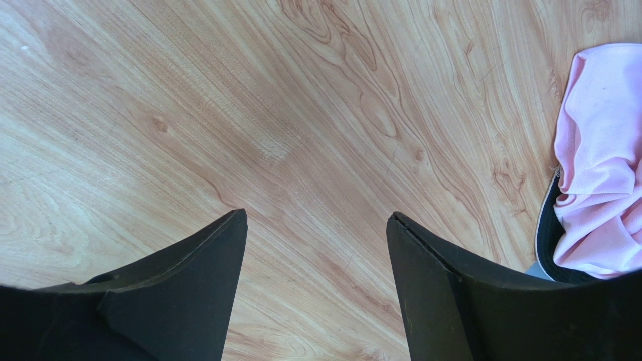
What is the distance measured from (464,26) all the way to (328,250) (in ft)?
0.625

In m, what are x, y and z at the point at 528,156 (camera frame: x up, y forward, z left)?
(0.022, 0.307, -0.202)

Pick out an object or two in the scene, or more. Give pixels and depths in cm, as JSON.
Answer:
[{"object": "pink shirt", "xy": [603, 166], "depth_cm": 30.3}]

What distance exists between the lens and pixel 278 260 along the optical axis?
0.798ft

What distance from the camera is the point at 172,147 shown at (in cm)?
18.2

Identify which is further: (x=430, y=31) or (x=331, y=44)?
(x=430, y=31)

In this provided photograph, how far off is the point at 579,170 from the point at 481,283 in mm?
317

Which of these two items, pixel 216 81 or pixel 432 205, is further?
pixel 432 205

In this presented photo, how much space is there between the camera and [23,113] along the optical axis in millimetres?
150

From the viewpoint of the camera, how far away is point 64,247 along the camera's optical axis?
7.13 inches

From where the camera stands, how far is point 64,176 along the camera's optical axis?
0.548ft

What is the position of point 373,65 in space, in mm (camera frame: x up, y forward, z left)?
(73, 208, -36)

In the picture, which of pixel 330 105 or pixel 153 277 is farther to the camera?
pixel 330 105

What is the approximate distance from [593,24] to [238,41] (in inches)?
11.54

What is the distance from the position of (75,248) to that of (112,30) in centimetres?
12.2

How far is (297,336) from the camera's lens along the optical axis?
287 mm

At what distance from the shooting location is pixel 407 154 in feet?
0.816

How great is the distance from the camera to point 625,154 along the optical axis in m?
0.300
